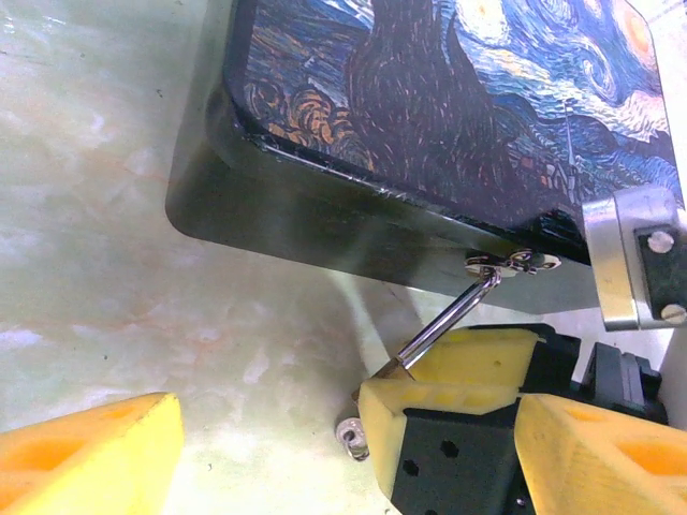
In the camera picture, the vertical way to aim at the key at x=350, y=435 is down.
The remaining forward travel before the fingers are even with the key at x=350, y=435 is 2 inches.
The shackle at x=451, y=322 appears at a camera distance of 7 inches.
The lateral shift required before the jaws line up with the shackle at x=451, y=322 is 2 inches to the right.
